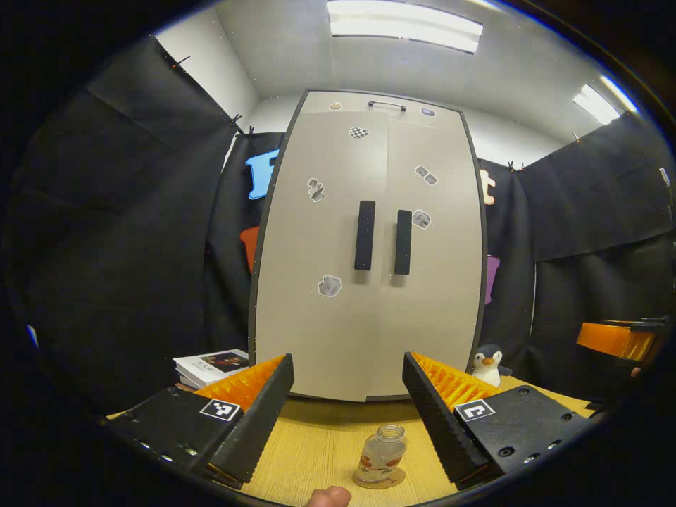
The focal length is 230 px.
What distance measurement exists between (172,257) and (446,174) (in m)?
0.674

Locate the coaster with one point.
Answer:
[379, 481]

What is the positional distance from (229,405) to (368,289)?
0.204m

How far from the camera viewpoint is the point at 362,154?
275mm

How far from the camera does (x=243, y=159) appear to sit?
650 mm

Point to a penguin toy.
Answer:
[483,364]

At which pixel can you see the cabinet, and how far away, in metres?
[365,282], 0.251 metres

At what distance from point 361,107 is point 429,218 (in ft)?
0.802

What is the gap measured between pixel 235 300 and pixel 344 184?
1.748 ft

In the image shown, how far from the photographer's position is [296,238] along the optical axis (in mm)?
259

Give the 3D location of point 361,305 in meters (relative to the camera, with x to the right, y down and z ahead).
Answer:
(0.026, 0.067, 0.248)

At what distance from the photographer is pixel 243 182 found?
635mm

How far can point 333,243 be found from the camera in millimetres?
258

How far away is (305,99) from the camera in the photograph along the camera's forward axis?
314 mm

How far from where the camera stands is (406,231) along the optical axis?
0.268 m

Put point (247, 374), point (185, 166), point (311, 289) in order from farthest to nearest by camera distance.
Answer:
point (185, 166)
point (311, 289)
point (247, 374)

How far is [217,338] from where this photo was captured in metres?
0.613

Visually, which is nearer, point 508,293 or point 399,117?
point 399,117

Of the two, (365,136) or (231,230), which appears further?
(231,230)

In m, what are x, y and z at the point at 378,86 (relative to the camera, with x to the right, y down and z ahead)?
(0.235, -1.207, 1.042)
